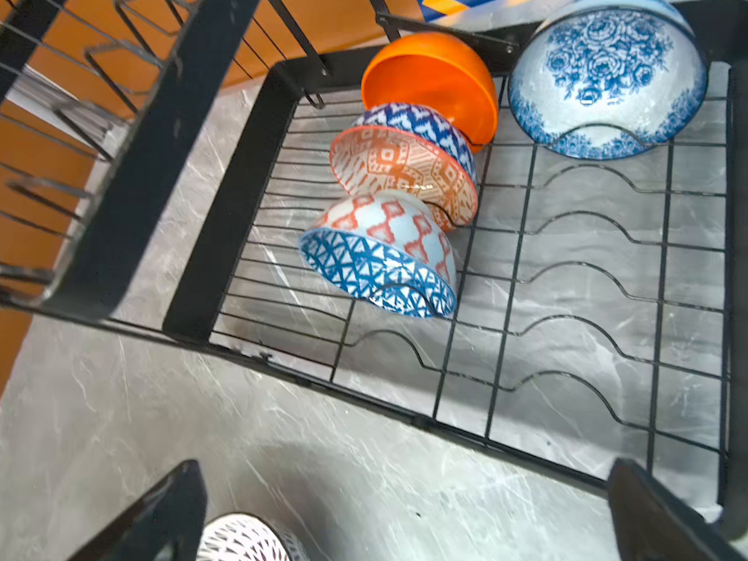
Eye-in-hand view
Horizontally, is the plain orange bowl @ (428, 71) to the left or right of the gripper in the frame?
A) left B) right
B
Does steering the gripper right carry it away from the blue-white floral bowl @ (610, 76)?
A) Yes B) No
B
Which vertical image direction should the gripper follow to keep its distance from the plain orange bowl @ (428, 71)?
A) down B) up
A
Quick check: if the gripper pushes 10 centimeters straight ahead, do the fingertips go beyond the plain orange bowl @ (428, 71)?
A) No B) Yes
A
